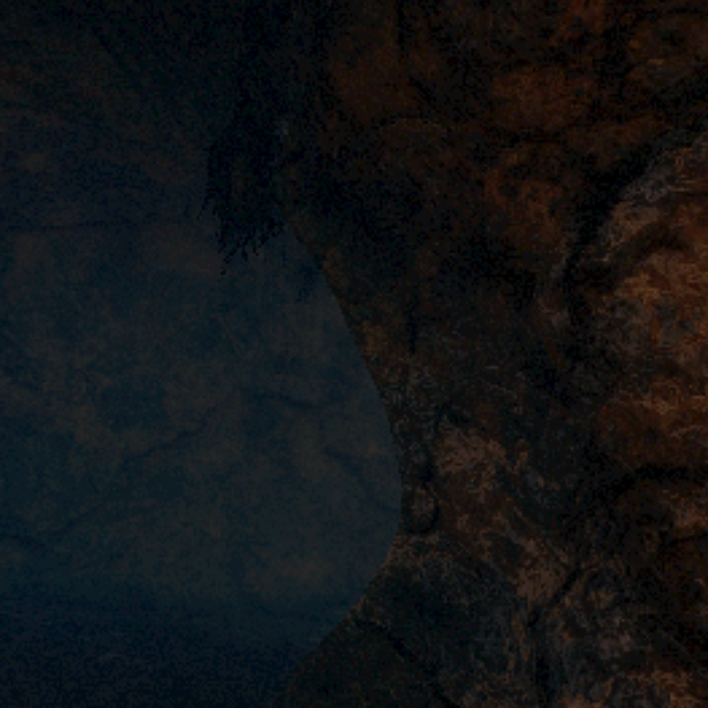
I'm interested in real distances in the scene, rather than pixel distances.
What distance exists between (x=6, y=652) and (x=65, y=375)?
12.6 ft

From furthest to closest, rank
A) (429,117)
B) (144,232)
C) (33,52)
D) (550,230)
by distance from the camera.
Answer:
(144,232) → (33,52) → (429,117) → (550,230)

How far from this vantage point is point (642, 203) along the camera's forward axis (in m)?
3.12

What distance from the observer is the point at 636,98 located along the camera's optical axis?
3120 millimetres

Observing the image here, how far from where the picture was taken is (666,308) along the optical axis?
297 centimetres

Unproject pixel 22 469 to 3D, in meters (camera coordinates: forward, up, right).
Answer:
(9.84, -1.29, -3.80)

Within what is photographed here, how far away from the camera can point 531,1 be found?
2990mm

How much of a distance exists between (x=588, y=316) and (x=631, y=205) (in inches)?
17.1

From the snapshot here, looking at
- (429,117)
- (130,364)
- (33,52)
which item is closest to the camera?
(429,117)

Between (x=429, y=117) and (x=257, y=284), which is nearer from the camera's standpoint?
(x=429, y=117)

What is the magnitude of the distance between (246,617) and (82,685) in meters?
3.30

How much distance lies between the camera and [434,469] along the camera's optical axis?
16.8 ft

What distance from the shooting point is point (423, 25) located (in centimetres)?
351

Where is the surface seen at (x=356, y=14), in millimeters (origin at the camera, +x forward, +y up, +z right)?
(3842, 1571, 9)

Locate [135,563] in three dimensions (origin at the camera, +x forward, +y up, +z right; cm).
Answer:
(946, -223, -237)

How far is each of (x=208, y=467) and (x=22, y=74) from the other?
200 inches

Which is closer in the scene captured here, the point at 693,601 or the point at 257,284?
the point at 693,601

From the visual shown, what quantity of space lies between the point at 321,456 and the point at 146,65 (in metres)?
5.66

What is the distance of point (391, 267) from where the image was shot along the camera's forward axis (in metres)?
5.40

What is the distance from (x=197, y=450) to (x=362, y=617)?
5395 mm

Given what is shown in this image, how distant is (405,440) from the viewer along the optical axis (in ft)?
17.5

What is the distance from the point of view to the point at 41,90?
7166 millimetres

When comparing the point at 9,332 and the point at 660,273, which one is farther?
the point at 9,332
